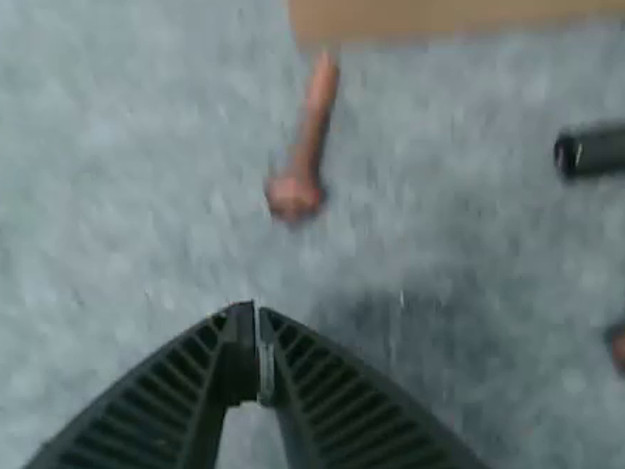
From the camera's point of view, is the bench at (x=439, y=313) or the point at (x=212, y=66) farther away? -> The point at (x=212, y=66)
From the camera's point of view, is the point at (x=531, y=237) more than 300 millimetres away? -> Nope
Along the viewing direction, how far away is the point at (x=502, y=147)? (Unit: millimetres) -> 232 millimetres
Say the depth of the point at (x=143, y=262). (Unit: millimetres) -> 218 millimetres
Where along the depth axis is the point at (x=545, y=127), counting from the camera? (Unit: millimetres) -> 235 millimetres
